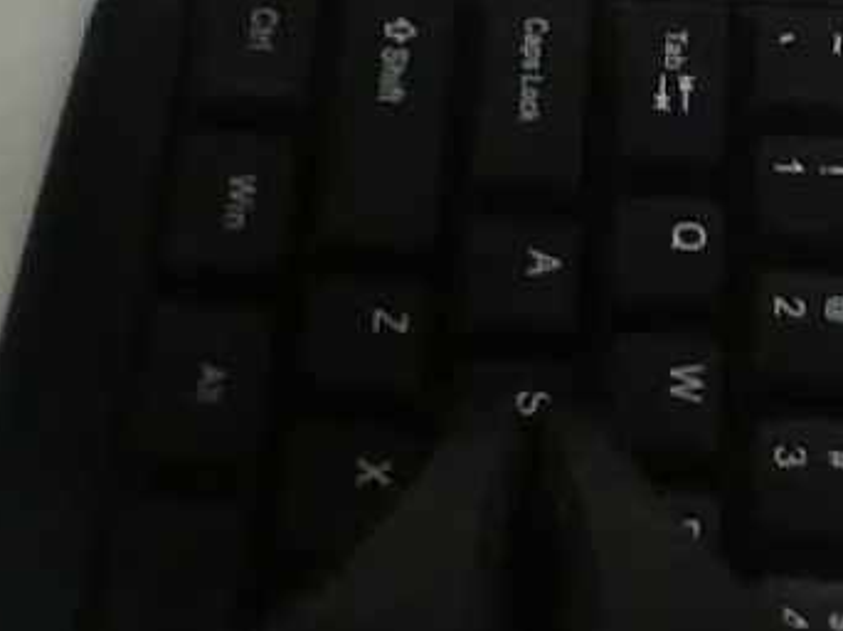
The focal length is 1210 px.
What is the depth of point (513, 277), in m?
0.156
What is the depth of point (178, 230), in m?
0.157
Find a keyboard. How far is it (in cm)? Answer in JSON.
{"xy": [762, 215], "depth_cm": 15.8}
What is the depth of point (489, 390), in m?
0.151
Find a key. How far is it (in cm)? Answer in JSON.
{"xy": [383, 186], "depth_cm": 15.9}
